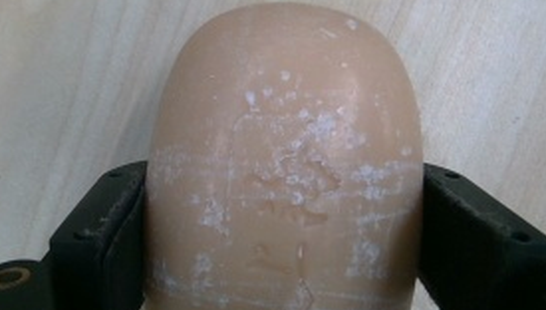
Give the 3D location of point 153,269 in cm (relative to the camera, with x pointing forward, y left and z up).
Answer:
(8.0, 2.3, -2.2)

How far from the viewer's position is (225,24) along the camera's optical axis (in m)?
0.083

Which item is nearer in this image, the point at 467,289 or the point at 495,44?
the point at 467,289

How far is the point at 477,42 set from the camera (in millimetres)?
126

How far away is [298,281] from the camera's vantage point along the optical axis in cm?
7.3

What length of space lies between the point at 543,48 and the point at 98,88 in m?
0.126

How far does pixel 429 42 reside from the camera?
12.5cm

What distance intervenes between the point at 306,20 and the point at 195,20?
1.95 inches

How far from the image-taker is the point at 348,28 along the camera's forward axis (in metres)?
0.083

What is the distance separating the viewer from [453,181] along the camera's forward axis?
90 mm

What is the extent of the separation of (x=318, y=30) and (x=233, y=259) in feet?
0.145

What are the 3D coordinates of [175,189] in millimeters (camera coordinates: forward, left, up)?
(76, 18, -6)

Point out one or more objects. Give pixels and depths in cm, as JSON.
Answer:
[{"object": "peach-coloured oval soap bar", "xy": [282, 195], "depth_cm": 7.3}]

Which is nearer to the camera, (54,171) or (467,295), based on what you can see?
(467,295)

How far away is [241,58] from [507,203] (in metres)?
0.092

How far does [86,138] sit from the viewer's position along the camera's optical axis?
0.118 meters

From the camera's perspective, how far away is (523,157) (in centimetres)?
12.7
